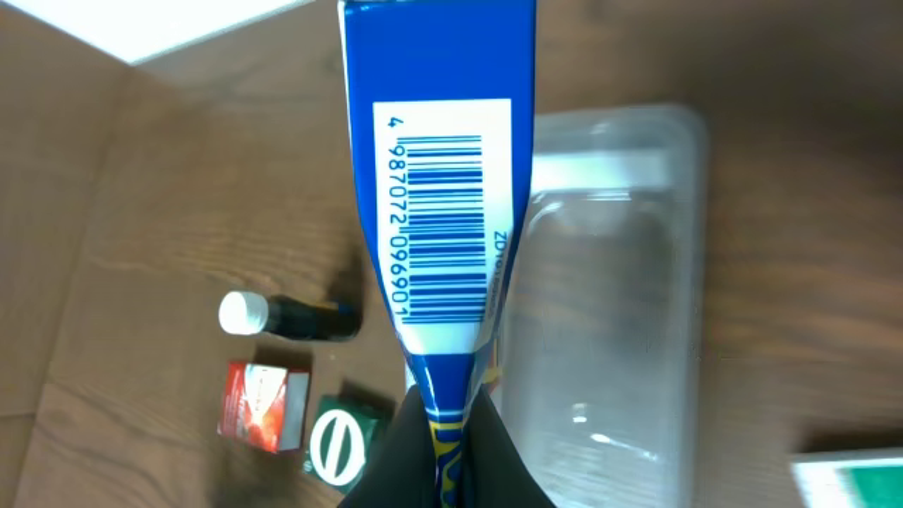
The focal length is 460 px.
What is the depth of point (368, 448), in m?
0.348
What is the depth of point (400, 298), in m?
0.071
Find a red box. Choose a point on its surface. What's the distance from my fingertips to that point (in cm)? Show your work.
Where the fingertips would meet: at (446, 420), depth ≈ 9.5 cm
Red box: at (264, 400), depth ≈ 40.3 cm
Ahead = object depth − fingertip depth = 40.3 − 9.5 = 30.8 cm
Right of the fingertips ≈ -16.1 cm
Down from the fingertips ≈ 9.6 cm
Distance = √(ahead² + right² + down²) = √(30.8² + (-16.1)² + 9.6²) = 36.1 cm
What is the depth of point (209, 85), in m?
0.622
